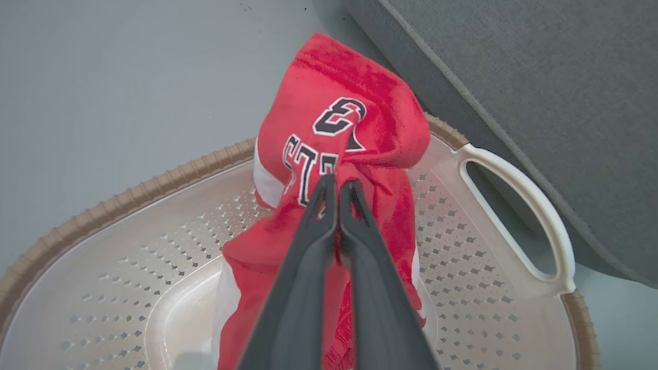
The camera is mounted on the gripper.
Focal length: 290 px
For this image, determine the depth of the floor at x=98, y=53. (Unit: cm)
Roughly 33.7 centimetres.
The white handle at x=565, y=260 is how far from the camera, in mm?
Somewhere near 182 millimetres.
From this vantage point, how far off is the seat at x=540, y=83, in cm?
22.2 centimetres.
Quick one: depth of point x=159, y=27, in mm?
About 368 millimetres from the camera.
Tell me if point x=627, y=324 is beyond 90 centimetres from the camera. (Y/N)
N.
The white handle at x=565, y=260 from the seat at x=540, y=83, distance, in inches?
Estimated: 5.4 inches.
